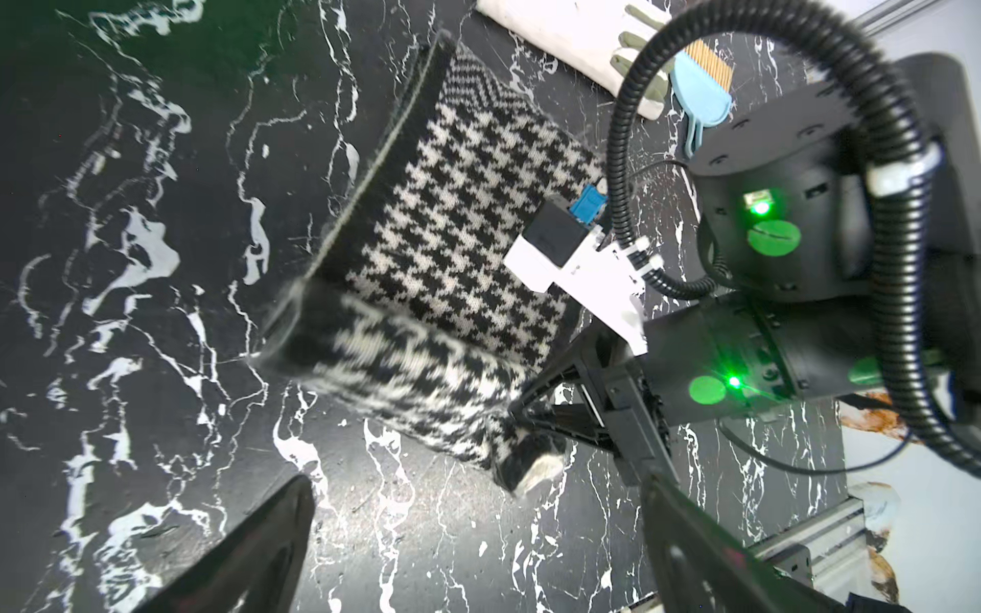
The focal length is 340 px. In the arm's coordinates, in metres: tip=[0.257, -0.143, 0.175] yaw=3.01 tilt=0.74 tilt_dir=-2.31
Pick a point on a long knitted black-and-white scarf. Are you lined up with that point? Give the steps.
Long knitted black-and-white scarf: at (410, 328)
Where the gripper would land if it went straight down: (383, 413)
Offset right in the picture: about 0.014 m
Offset up in the picture: about 0.047 m
Picture right, in the arm's axes = (cos(yaw), sin(yaw)) = (cos(3.01), sin(3.01)) = (-0.991, 0.131)
Picture up, in the arm's axes = (-sin(yaw), cos(yaw)) = (-0.131, -0.991)
Move = offset right * picture right + offset up * picture up = 0.014 * (-0.991, 0.131) + 0.047 * (-0.131, -0.991) = (-0.020, -0.045) m
New position = tip + move = (0.257, -0.143) + (-0.020, -0.045) = (0.237, -0.188) m
Length of the move = sqrt((-0.020)^2 + (-0.045)^2) = 0.049 m
Lined up (within 0.02 m)? 0.049 >= 0.02, so no
